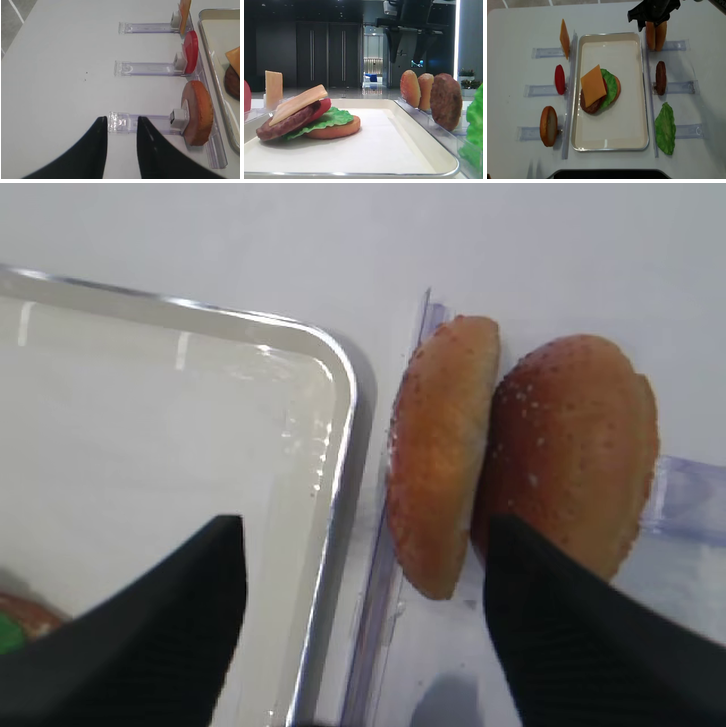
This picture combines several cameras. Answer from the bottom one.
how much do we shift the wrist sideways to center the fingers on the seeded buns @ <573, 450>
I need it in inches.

It's 2.2 inches to the right.

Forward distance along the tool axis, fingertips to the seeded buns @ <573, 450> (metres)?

0.031 metres more.

